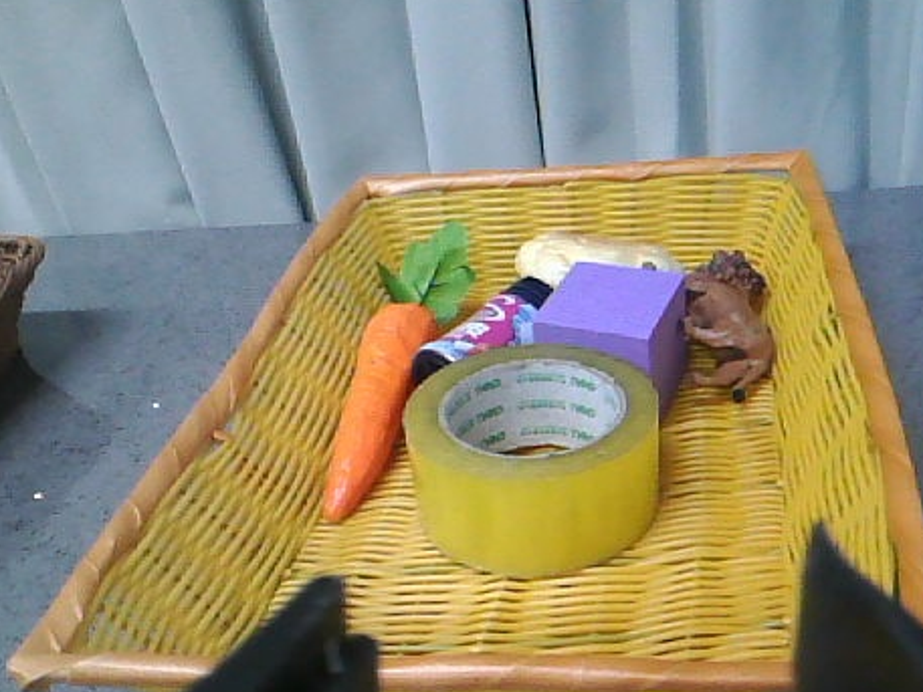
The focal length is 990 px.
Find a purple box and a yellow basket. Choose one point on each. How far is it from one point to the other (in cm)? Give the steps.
Purple box: pixel (610, 325), depth ≈ 47.2 cm
Yellow basket: pixel (225, 543), depth ≈ 40.3 cm
Offset in the image plane ≈ 18.4 cm
Depth offset = 47.2 - 40.3 = 6.9 cm
Total distance = √(offset in the image plane² + depth offset²) = √(18.4² + 6.9²) = 19.7 cm
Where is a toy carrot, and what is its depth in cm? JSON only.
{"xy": [374, 402], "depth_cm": 49.2}
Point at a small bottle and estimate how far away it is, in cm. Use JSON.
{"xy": [475, 335], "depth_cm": 50.2}
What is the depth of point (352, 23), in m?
0.714
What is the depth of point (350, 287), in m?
0.572
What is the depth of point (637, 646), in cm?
37.2
